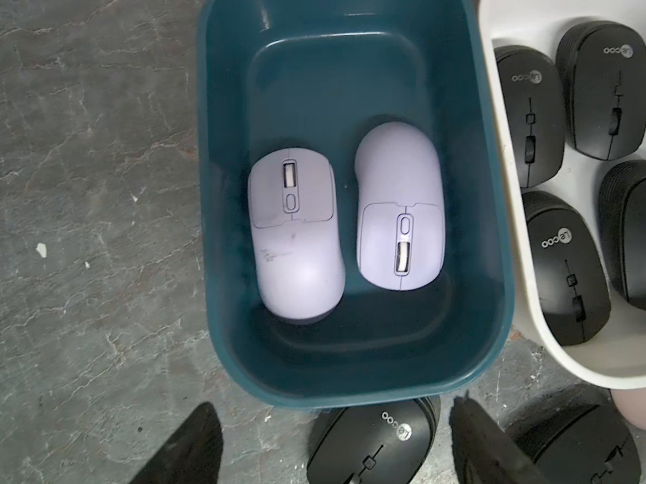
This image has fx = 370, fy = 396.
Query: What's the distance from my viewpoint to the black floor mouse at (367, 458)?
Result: 223 millimeters
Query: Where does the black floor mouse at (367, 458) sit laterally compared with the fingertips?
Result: right 18 millimeters
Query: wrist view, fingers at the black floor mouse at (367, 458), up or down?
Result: down
